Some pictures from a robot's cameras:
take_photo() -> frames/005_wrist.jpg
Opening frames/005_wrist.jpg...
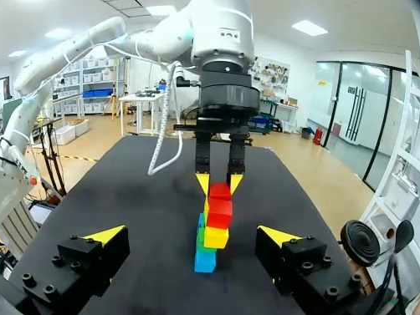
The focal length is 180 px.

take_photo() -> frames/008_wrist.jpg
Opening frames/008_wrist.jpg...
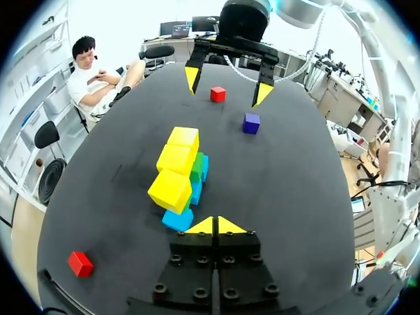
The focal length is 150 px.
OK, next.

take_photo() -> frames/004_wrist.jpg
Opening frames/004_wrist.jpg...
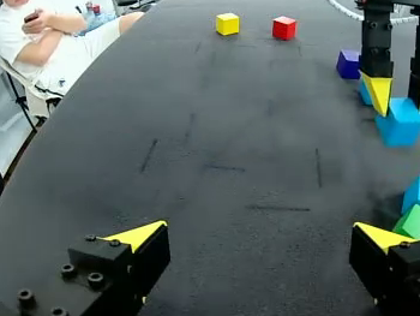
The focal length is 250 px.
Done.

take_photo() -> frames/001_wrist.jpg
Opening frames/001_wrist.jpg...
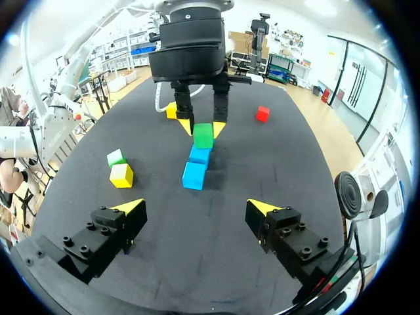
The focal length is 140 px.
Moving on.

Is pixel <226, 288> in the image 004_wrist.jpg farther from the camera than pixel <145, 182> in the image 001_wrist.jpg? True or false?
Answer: False
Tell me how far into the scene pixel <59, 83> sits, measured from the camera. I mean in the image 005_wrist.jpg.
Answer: Approximately 7.7 feet
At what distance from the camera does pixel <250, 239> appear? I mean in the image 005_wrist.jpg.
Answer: Approximately 1.0 feet
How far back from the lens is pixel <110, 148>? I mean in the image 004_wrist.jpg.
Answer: Approximately 0.8 feet
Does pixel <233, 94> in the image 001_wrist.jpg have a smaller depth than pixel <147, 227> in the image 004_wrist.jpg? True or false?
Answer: False
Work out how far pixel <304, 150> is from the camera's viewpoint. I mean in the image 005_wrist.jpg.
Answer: Approximately 11.0 feet
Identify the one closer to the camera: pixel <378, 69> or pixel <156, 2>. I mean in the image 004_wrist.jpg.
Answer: Pixel <378, 69>
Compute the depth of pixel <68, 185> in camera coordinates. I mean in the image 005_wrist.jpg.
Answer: Approximately 4.6 feet
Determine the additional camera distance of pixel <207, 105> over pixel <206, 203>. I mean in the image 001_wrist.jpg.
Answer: Approximately 0.6 feet
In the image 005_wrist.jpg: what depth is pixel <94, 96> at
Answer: Approximately 12.2 feet
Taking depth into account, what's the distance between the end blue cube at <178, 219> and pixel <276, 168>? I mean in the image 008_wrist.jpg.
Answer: Approximately 0.6 feet
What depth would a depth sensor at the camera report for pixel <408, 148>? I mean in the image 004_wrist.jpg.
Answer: Approximately 0.7 feet
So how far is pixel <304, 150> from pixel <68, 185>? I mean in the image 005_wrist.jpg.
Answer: Approximately 13.2 feet
